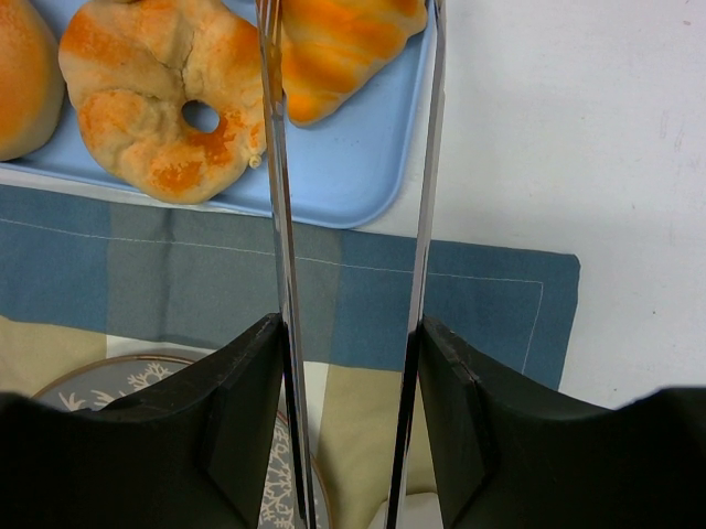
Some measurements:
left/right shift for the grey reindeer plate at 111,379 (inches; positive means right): -5.5
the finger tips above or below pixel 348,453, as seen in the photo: above
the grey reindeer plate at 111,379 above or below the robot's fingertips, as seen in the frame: below
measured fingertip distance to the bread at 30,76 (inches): 8.5
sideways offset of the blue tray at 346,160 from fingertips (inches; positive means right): -0.1
